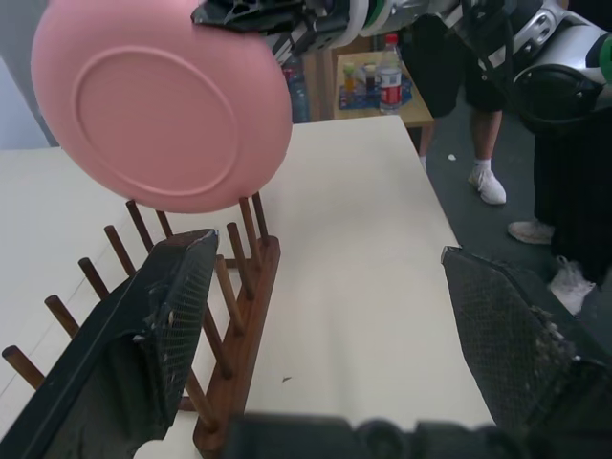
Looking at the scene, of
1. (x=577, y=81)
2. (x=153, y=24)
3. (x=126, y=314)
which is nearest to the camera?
(x=126, y=314)

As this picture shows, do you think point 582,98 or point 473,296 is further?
point 582,98

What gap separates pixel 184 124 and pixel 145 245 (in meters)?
0.120

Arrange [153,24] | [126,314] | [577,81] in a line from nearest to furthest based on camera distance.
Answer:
[126,314] < [153,24] < [577,81]

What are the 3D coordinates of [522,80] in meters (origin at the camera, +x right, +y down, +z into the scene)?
(0.177, -0.123, 0.306)

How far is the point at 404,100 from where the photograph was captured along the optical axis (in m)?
1.122

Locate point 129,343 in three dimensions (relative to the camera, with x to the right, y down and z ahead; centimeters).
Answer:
(-2.8, 1.8, 6.0)

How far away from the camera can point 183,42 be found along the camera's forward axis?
0.213m

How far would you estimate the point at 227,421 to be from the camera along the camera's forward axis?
0.246 meters

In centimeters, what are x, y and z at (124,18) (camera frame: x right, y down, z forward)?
(-10.1, -11.8, 20.7)

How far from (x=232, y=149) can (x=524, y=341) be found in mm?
221

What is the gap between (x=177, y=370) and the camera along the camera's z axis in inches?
2.79

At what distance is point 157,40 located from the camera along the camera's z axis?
8.34 inches

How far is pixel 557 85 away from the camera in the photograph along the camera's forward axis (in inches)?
11.56

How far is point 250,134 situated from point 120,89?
83 millimetres

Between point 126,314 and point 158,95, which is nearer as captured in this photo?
point 126,314

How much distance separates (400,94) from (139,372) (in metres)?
1.131

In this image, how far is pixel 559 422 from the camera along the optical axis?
0.062 meters

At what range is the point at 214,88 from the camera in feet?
0.748

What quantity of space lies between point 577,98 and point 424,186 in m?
0.196

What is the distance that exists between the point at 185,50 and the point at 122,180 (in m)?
0.114

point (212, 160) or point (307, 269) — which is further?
point (307, 269)

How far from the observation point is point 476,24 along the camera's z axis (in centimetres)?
29.8
